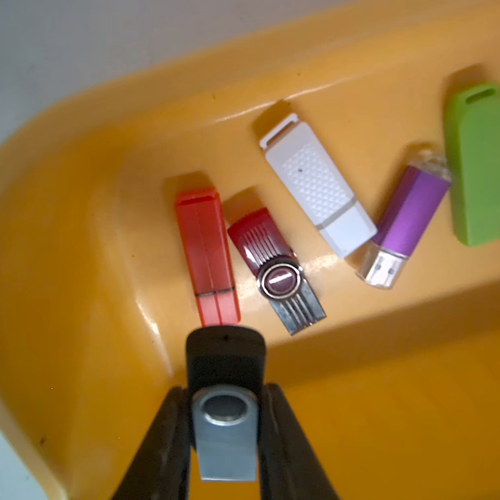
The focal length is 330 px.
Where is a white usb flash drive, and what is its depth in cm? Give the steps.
Pixel: (299, 159)
Endpoints: (275, 125), (360, 246)
Span in pixels = √((360 - 275)² + (246 - 125)²) = 148 px
Actual span ≈ 5.5 cm
Depth = focal length × actual span / span in pixels = 330 × 5.5 / 148 = 12.3 cm
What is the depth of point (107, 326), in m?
0.130
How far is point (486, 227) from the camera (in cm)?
12.9
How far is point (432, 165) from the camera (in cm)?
12.4
